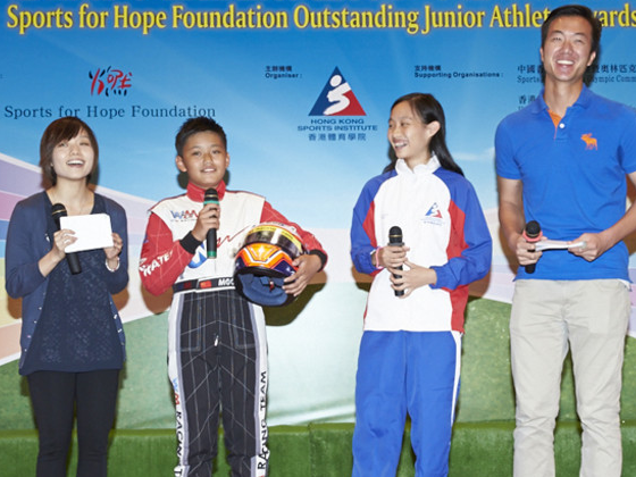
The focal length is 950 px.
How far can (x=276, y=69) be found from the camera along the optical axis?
4572 mm

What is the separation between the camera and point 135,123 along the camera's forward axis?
456 cm

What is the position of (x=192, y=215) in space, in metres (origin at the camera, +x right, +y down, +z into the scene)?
(-0.41, -0.08, 3.12)

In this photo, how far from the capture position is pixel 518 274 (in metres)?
2.97

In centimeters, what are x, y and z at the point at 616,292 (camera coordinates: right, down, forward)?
(89, 16, 282)

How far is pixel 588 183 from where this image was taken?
9.44ft

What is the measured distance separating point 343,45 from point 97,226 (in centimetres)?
210

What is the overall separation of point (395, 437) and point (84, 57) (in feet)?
8.46

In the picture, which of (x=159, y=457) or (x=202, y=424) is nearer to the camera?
(x=202, y=424)

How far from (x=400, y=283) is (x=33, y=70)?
250cm

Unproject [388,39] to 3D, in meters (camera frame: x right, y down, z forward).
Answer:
(0.34, -0.95, 4.58)

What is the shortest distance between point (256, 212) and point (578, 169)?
1.05 meters

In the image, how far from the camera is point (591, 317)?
9.22 feet

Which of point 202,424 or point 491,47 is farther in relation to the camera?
point 491,47

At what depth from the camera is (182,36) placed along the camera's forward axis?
4581 mm

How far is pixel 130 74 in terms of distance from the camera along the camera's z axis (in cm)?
456

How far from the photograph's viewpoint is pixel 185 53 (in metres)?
4.57

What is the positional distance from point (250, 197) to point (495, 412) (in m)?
1.96

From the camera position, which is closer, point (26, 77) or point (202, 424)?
point (202, 424)

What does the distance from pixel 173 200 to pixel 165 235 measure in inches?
5.6

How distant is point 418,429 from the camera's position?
2.93 meters
